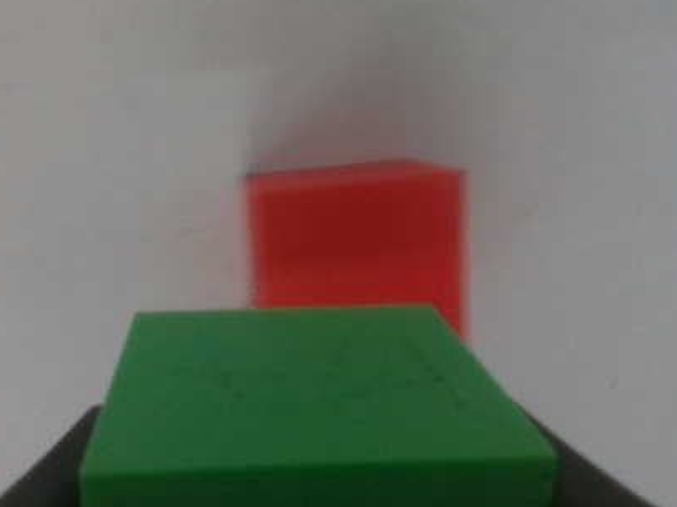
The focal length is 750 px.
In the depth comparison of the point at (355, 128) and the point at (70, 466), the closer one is the point at (70, 466).
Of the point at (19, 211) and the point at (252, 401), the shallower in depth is the point at (252, 401).
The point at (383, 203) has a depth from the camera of 7.4 inches.
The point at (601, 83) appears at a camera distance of 9.0 inches.
